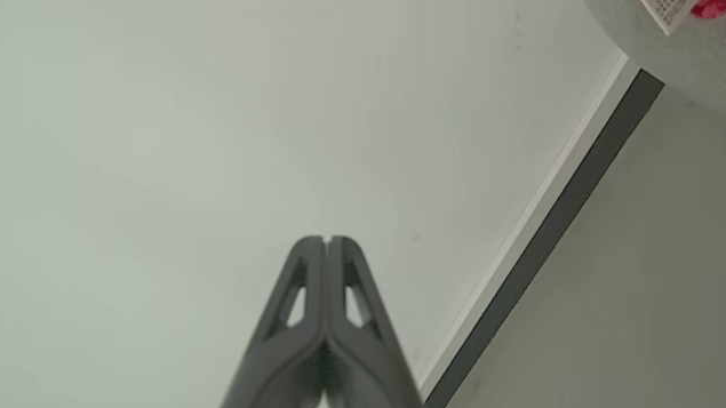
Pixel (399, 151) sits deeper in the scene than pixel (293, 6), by 9.6 cm.
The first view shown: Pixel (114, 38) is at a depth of 57.2 cm.
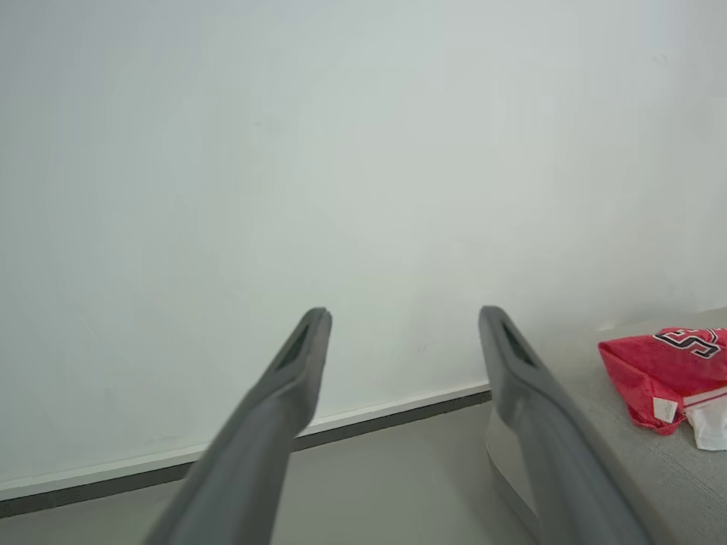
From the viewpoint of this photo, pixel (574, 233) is 81.4 cm away.
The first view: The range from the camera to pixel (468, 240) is 75.5 cm.
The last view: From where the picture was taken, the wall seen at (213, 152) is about 50.5 cm away.
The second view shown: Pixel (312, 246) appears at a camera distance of 60.3 cm.
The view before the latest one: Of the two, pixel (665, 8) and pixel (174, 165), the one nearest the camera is pixel (665, 8).
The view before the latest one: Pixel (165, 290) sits 73.0 cm from the camera.
